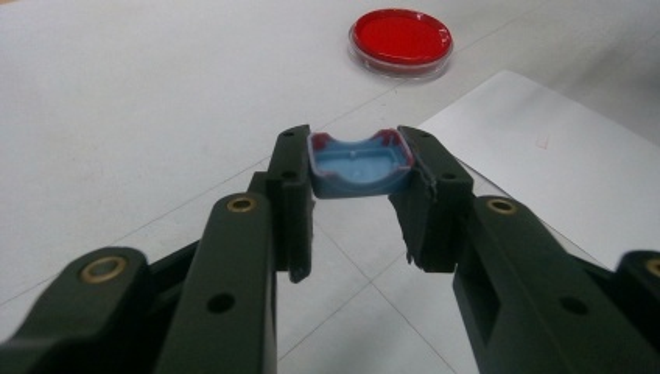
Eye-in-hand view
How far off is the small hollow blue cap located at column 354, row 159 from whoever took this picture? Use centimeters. About 8 centimeters
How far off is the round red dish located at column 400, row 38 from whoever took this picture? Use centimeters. About 26 centimeters
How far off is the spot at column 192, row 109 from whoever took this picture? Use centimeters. About 22 centimeters
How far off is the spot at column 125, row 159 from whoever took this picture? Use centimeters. About 19 centimeters
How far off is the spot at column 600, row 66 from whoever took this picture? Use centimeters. About 27 centimeters
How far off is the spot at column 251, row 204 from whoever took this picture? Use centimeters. About 7 centimeters
